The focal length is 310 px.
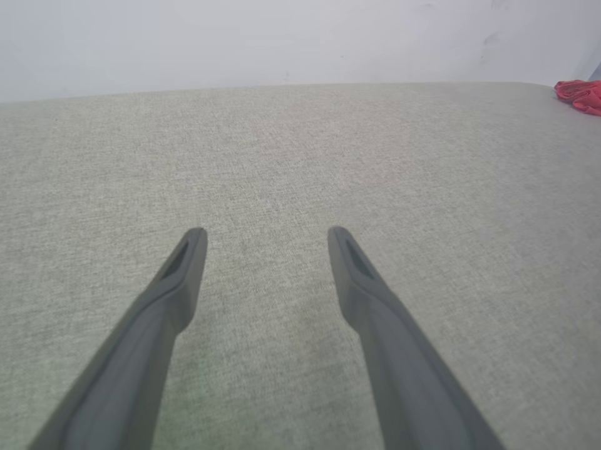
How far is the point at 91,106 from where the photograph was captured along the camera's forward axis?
263mm

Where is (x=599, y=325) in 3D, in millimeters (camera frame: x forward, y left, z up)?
(166, -157, -53)

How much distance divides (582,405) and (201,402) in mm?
163

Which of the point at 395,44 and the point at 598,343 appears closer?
the point at 598,343

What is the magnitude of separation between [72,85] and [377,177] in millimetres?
475

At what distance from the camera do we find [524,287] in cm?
17.4

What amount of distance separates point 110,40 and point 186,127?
30.1 centimetres

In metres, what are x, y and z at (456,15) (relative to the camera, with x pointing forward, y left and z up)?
(0.627, -0.321, 0.431)

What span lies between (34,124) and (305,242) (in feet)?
0.809

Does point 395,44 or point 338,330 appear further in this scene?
point 395,44

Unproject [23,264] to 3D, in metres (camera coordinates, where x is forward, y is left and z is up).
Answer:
(0.136, 0.132, -0.019)

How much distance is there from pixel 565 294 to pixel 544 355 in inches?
1.83

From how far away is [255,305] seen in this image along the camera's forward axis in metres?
0.141

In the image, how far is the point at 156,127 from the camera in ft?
0.795

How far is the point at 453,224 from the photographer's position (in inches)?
7.87

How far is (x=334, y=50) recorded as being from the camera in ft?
1.852

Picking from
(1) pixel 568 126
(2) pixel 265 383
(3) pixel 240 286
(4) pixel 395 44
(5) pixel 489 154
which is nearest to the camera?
(2) pixel 265 383

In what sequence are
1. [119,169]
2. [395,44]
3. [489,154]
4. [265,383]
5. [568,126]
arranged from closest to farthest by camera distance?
[265,383], [119,169], [489,154], [568,126], [395,44]

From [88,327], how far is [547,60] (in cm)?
117.5

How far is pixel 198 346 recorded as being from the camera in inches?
4.90

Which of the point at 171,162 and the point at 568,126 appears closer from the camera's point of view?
the point at 171,162

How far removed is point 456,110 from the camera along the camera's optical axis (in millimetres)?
339

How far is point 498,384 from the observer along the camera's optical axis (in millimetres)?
138
